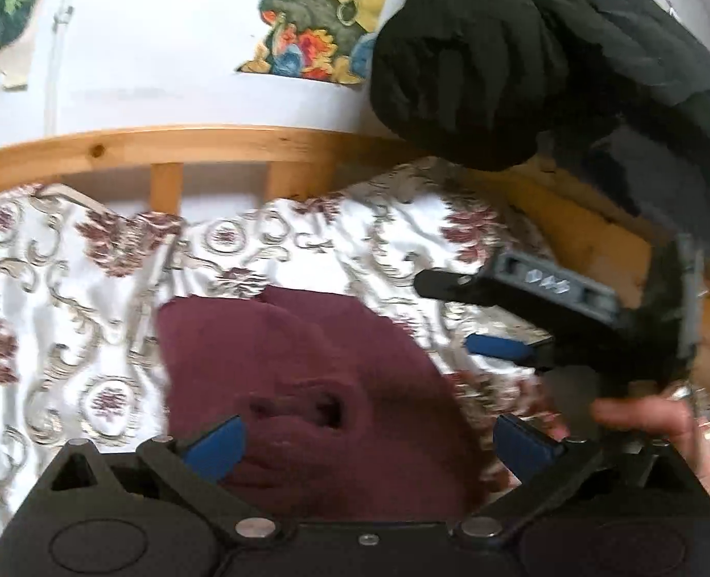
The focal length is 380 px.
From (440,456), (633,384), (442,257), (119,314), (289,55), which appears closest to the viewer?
(633,384)

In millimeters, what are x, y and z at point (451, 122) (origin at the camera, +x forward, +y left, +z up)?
(421, -113, 201)

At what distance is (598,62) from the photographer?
31.7 cm

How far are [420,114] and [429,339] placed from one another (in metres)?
0.27

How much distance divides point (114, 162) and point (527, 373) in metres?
0.60

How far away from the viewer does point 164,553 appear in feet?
0.15

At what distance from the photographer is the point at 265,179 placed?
61.0 cm

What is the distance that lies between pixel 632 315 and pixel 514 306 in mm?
70

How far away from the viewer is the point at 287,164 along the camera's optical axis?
0.60 metres

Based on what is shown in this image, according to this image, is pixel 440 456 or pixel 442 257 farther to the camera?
pixel 442 257

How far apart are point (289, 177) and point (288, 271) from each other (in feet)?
0.69

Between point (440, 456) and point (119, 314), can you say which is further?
point (119, 314)

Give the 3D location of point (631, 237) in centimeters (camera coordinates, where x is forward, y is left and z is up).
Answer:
(45.2, -39.8, 8.5)

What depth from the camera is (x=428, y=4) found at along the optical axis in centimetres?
36.4

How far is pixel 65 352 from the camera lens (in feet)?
1.03

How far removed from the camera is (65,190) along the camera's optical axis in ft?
1.41

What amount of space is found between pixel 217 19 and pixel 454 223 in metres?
0.50

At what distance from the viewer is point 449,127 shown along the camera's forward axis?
42.6 centimetres

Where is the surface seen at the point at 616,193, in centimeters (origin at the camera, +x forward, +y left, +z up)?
(42.1, -34.7, 13.7)

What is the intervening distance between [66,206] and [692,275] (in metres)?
0.66

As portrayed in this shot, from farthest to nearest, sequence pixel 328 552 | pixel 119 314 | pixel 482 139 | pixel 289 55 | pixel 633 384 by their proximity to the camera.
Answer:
pixel 289 55 > pixel 482 139 > pixel 119 314 > pixel 633 384 > pixel 328 552

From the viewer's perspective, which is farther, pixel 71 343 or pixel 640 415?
pixel 71 343

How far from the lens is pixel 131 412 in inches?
11.30
